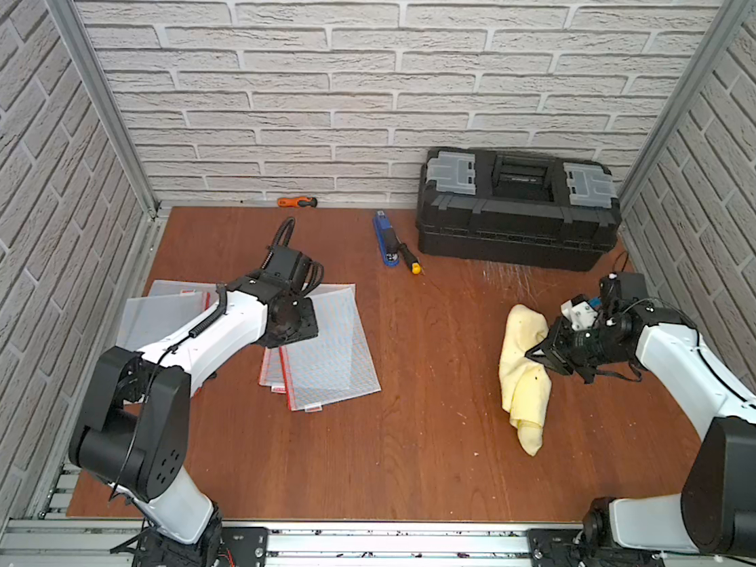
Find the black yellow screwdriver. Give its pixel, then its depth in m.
(414, 266), 1.085 m
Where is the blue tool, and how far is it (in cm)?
(390, 247), 109.1 cm
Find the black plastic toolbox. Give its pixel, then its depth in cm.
(543, 215), 98.7 cm
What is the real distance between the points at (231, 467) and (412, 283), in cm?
51.2
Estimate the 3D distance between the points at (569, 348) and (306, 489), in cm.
48.7
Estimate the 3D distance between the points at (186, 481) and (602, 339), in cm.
60.0
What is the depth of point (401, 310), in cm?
104.4
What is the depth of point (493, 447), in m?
0.869
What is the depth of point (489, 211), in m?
0.995
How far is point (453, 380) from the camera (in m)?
0.945
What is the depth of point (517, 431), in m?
0.842
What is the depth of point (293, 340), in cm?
82.9
